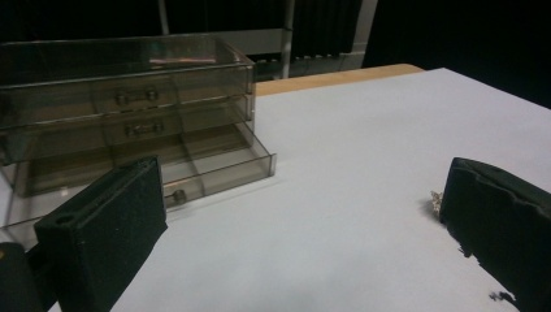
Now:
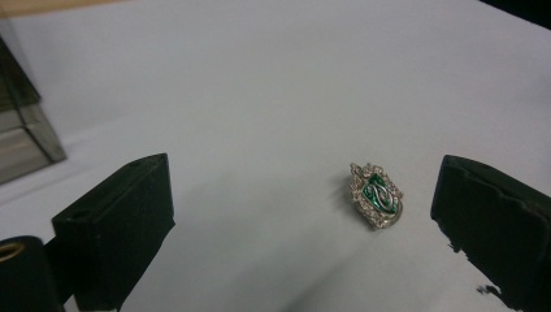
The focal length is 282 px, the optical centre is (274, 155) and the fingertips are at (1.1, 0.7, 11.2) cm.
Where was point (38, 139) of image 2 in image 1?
[262, 164]
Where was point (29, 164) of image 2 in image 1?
[255, 176]
